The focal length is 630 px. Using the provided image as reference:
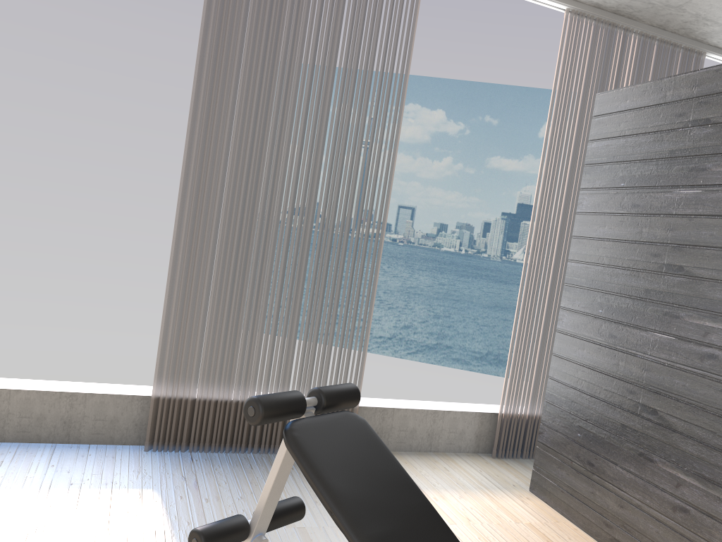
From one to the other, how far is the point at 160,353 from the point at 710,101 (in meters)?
2.73

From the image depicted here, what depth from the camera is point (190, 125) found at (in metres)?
3.04

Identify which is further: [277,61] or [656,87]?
[277,61]

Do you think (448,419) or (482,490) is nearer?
(482,490)

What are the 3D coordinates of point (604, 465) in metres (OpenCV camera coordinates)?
(1.13, 0.90, 2.89)

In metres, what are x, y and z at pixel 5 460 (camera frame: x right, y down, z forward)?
(-1.59, 0.85, 2.80)

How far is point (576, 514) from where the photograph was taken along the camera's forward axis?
3028mm

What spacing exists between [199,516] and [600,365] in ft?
6.37

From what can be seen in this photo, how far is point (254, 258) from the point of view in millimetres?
3215

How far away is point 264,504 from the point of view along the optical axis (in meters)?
1.95

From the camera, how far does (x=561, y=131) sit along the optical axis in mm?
3751

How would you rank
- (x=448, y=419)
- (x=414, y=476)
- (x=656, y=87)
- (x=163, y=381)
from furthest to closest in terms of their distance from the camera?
(x=448, y=419) → (x=414, y=476) → (x=163, y=381) → (x=656, y=87)

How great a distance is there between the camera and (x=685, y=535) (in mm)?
2454

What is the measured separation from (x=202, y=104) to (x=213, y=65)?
0.66 feet

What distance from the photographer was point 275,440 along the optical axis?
339 cm

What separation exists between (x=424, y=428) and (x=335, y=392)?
6.36 ft

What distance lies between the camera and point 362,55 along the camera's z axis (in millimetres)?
3296

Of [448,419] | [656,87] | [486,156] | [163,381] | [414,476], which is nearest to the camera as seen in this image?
[656,87]

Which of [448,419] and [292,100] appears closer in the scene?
[292,100]

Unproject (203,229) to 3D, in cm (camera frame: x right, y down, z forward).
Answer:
(-79, -21, 314)

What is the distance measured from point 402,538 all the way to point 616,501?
5.31ft

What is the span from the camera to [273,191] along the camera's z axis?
127 inches

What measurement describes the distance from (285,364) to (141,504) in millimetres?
1017
